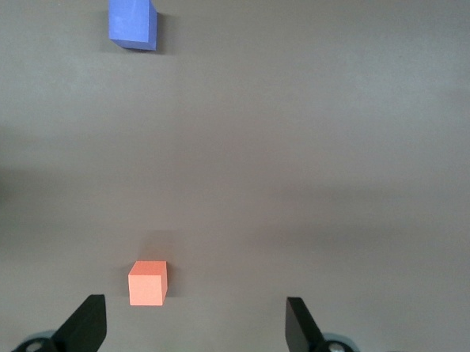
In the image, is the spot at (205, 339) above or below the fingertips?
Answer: In the image, the spot at (205, 339) is below the fingertips.
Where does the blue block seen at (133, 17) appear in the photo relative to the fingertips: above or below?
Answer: The blue block seen at (133, 17) appears above the fingertips in the photo.
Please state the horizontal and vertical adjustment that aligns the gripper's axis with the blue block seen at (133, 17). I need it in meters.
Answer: Aligning the claw with the blue block seen at (133, 17) in the gripper frame takes 0.114 m left and 0.283 m up.
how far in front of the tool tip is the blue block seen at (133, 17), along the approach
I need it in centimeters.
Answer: About 32.5 cm, forward only.
